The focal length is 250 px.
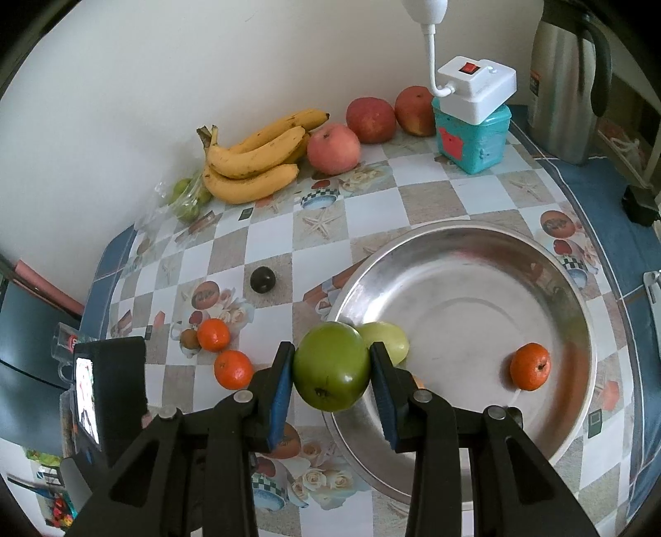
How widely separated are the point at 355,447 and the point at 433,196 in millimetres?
262

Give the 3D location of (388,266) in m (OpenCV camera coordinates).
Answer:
(0.052, -0.015, 0.216)

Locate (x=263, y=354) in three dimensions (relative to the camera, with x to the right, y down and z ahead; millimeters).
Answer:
(-66, 71, 244)

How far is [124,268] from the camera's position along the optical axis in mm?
442

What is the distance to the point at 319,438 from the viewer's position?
0.19 metres

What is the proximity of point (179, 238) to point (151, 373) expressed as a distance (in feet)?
0.78

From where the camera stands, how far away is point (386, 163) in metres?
0.31

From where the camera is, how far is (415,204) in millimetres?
262

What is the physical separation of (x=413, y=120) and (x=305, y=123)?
0.505 ft

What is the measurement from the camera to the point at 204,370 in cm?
25.9

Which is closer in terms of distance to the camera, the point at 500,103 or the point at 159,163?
the point at 500,103

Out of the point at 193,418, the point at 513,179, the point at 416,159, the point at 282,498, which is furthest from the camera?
the point at 416,159

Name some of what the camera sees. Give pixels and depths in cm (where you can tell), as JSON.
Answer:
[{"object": "green apple", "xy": [332, 365], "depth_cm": 10.0}, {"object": "orange", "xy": [529, 366], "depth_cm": 13.7}, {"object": "paler green fruit", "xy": [390, 338]}, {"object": "dark plum", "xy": [262, 279], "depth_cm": 26.0}, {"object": "bench", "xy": [433, 194], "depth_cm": 26.0}, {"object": "steel bowl", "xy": [475, 264], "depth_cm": 20.9}]

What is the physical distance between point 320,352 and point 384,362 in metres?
0.03

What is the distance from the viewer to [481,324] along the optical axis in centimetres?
18.9

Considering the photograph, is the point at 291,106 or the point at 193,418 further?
the point at 291,106

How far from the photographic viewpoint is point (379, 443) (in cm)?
16.9

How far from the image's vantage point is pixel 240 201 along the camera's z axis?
0.35 m
